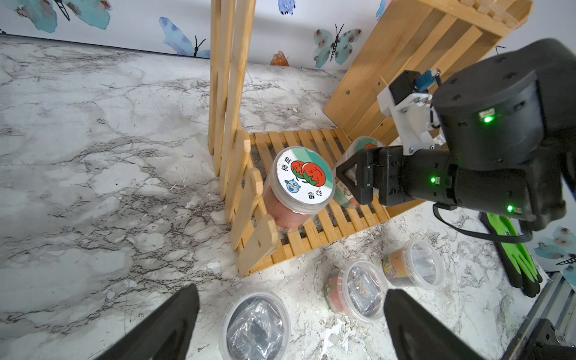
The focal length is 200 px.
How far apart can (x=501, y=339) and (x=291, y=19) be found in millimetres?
738

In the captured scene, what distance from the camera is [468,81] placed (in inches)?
5.07

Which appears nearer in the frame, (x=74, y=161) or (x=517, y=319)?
(x=74, y=161)

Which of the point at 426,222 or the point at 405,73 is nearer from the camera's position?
the point at 405,73

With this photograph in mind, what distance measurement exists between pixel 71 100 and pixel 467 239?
2.569ft

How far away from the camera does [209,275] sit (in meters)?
0.255

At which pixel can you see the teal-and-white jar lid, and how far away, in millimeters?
[301, 181], 238 millimeters

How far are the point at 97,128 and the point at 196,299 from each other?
12.20 inches

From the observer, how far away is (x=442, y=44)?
272 mm

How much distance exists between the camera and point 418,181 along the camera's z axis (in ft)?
0.667

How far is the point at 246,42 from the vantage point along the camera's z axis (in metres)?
0.130

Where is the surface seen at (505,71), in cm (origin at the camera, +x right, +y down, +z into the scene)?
(12.1, -5.9, 11.4)

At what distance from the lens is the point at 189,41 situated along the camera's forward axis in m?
0.417

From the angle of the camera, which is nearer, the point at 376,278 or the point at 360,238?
the point at 376,278

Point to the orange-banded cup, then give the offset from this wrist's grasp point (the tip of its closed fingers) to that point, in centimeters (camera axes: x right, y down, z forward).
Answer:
(412, 265), offset (17.8, 6.2, 20.0)

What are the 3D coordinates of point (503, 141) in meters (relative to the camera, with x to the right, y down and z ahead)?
(0.126, -0.024, 0.119)

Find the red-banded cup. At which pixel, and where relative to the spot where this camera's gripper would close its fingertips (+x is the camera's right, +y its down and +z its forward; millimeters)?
[355, 292], offset (80, 75, 154)

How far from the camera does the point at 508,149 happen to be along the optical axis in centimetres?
12.1

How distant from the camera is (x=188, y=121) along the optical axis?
0.346 metres

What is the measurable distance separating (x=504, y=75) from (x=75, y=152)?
429 mm
